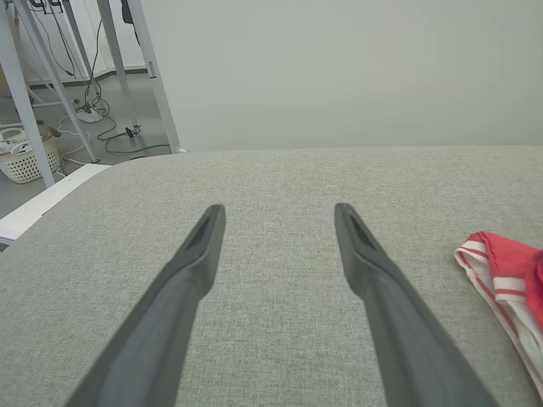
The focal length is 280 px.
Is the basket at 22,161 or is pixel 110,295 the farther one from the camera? The basket at 22,161.
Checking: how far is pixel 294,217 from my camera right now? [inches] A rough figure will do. Around 11 in.
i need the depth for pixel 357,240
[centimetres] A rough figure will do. Around 9 cm.
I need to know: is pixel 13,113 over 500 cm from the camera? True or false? False.
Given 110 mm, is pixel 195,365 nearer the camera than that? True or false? False.
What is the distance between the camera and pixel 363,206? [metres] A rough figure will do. Around 0.28 m.
